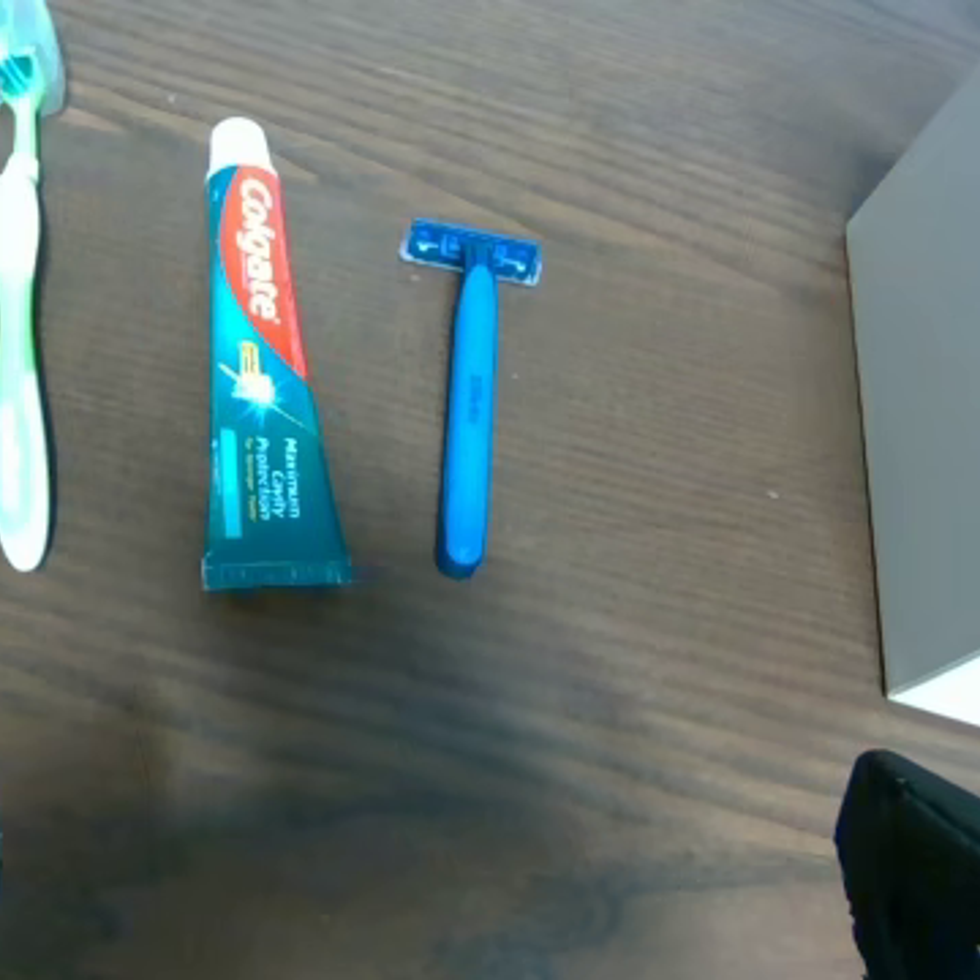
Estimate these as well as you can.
Which way does the green toothbrush near (17, 55) slide in the picture if it's pulled away from the blue razor near (488, 257), left or right? left
To bring the green toothbrush near (17, 55) and the gripper together by moving only the green toothbrush near (17, 55), which way should it go in the camera view: left or right? right
Which way does the toothpaste tube near (276, 545) slide in the picture if it's pulled away from the blue razor near (488, 257), left or right? left
